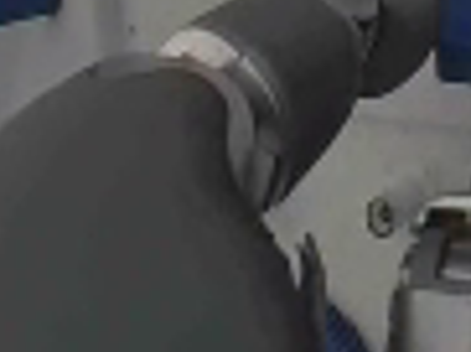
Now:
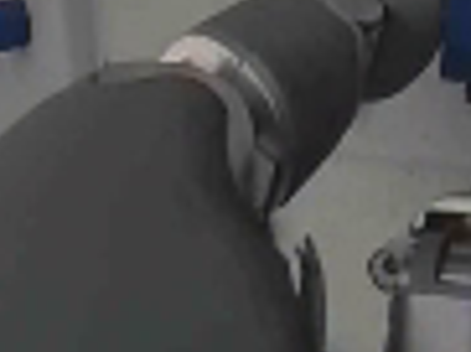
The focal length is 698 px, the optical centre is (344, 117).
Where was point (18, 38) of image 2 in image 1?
[49, 6]
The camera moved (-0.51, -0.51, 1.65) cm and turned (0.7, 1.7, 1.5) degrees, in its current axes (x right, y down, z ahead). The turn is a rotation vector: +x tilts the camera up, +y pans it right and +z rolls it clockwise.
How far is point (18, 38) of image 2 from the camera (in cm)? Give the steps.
Match in image 1: (49, 6)
Lens distortion: too large to triangulate
Estimated depth ≈ 23.0 cm
